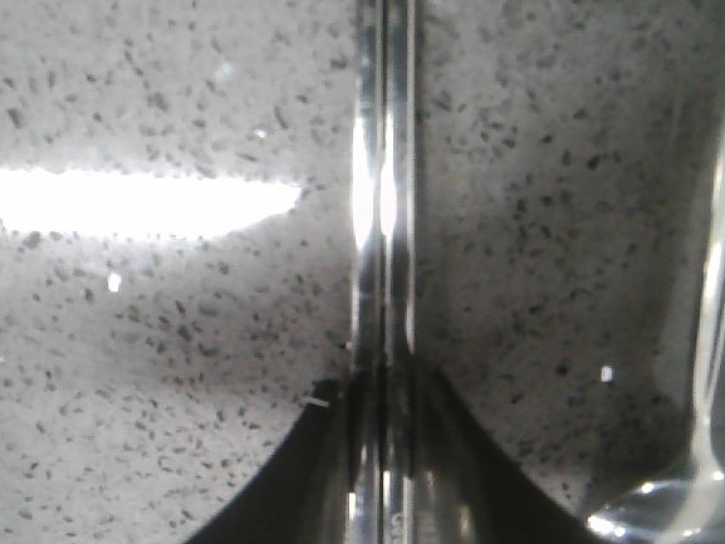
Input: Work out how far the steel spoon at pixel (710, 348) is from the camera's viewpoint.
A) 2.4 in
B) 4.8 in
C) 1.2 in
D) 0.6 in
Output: B
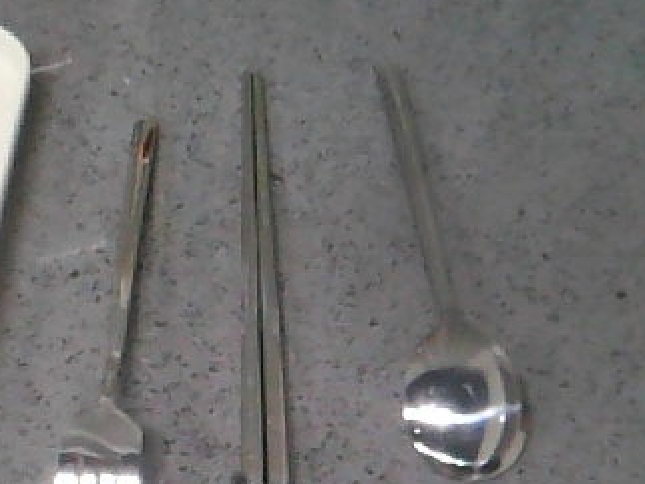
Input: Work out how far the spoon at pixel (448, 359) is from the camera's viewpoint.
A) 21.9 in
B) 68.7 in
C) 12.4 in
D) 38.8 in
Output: C
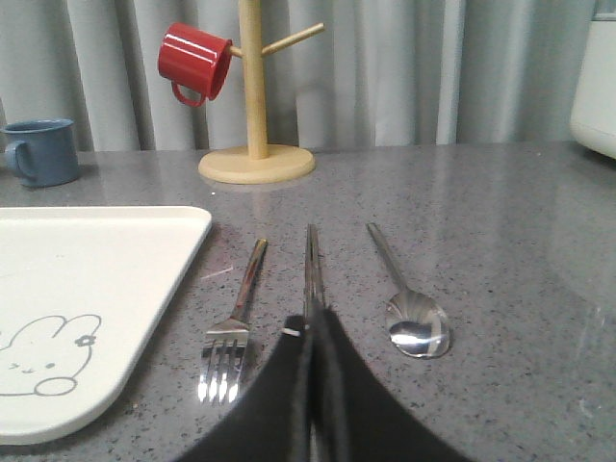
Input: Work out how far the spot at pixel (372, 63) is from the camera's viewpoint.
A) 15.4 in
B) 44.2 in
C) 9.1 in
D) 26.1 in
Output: D
